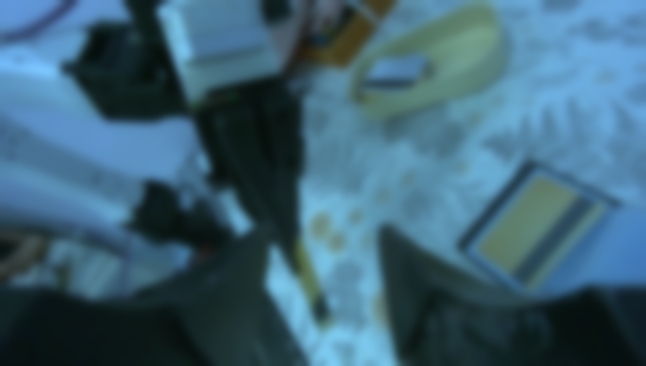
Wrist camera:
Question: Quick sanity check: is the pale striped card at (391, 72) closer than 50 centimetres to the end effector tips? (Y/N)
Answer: Y

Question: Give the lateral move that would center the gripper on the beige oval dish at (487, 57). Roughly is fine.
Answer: 16 centimetres to the right

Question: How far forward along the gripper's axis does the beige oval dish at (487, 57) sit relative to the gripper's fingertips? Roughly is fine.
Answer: 23 centimetres

